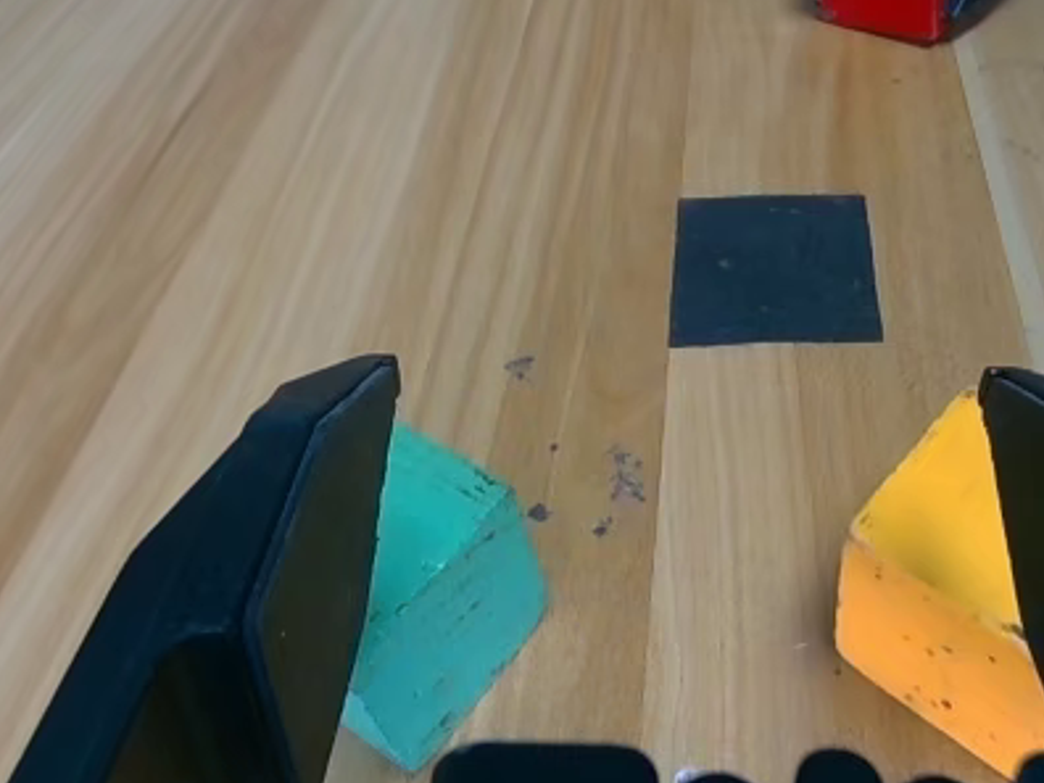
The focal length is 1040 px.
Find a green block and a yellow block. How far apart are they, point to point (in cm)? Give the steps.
Green block: at (436, 602), depth ≈ 16.4 cm
Yellow block: at (939, 602), depth ≈ 14.8 cm
Difference across the image ≈ 7.5 cm
Depth difference = 16.4 - 14.8 = 1.6 cm
Straight-line distance = √(difference across the image² + depth difference²) = √(7.5² + 1.6²) = 7.7 cm
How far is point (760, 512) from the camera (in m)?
0.208
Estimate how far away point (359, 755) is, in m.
0.182
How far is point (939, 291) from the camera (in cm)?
24.5
